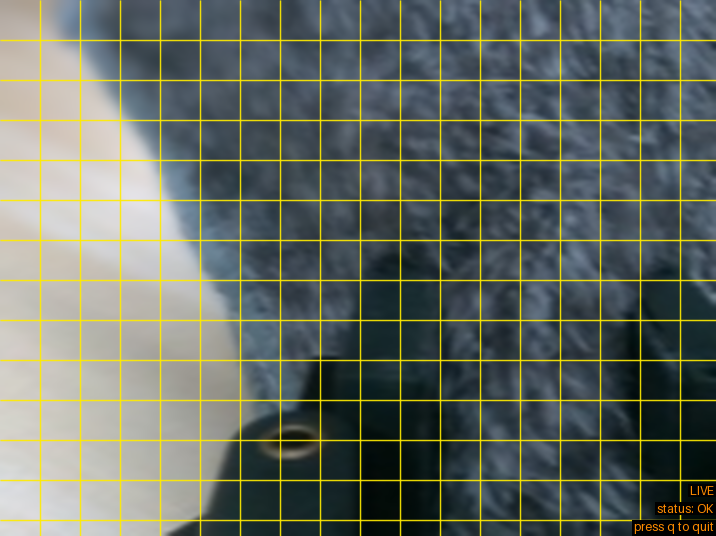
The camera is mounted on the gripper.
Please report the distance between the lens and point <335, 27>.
Roughly 0.110 m
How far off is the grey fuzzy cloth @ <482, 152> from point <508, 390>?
Roughly 0.030 m
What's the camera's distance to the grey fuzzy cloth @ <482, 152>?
Roughly 0.096 m
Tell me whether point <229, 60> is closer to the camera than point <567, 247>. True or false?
False
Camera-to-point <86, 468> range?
Roughly 0.166 m
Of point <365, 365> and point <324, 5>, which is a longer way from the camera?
Point <324, 5>
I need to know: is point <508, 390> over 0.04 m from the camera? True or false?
True
